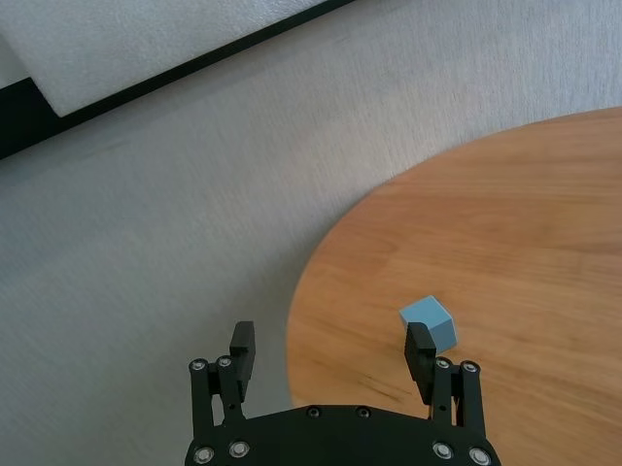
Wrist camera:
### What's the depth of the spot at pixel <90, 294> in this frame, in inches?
About 19.0 inches.

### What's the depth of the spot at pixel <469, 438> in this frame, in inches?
About 4.0 inches.

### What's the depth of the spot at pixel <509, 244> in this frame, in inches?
About 14.4 inches.

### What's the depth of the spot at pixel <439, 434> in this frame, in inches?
About 4.0 inches.

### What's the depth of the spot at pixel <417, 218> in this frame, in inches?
About 18.1 inches.

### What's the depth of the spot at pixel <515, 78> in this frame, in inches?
About 22.8 inches.

